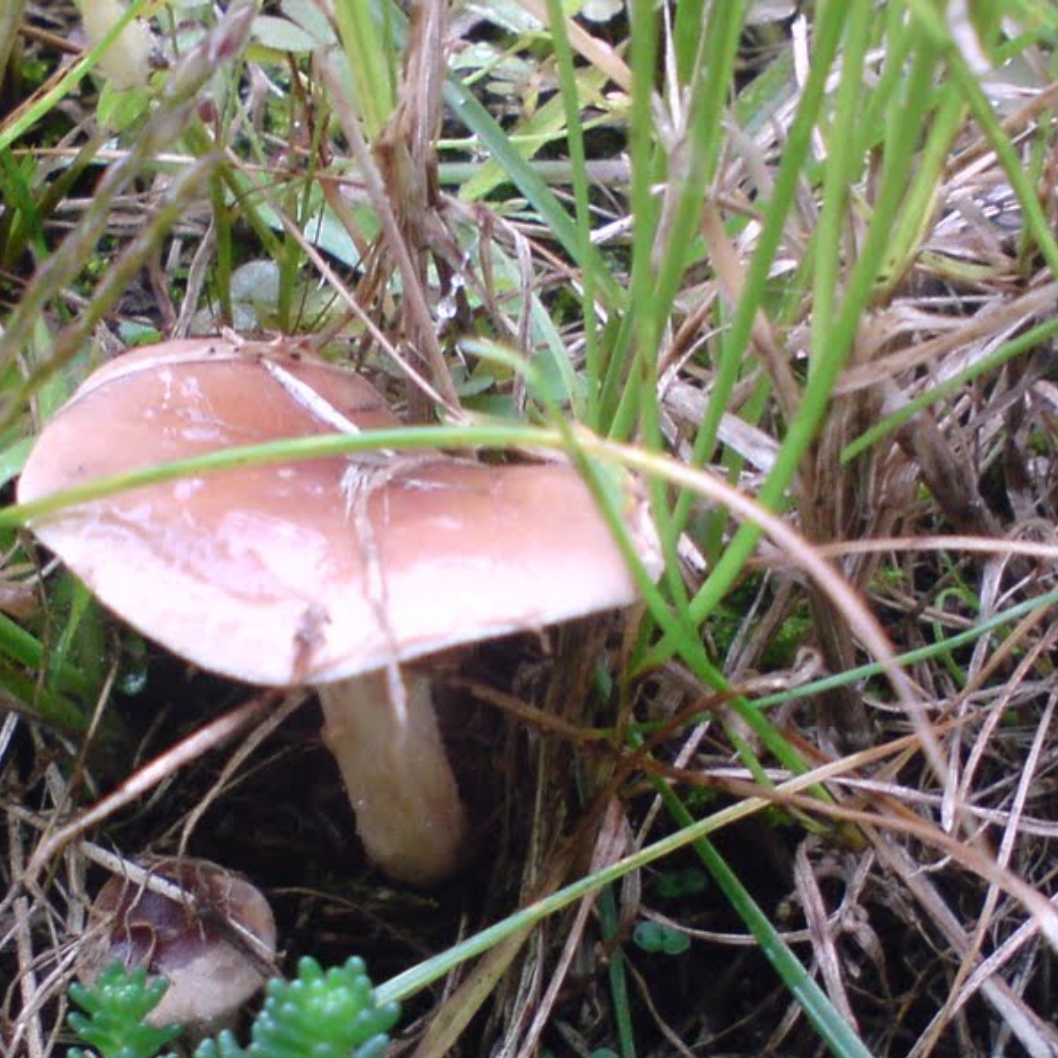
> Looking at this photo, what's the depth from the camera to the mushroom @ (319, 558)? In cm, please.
The mushroom @ (319, 558) sits about 14.1 cm away.
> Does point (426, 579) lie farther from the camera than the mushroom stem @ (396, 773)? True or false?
false
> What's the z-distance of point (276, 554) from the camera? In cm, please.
Its depth is about 14.2 cm.
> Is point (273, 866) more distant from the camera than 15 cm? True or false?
true
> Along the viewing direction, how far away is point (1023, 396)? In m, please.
I'd say 0.186 m.
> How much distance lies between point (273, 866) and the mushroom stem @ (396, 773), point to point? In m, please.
It's about 0.029 m.
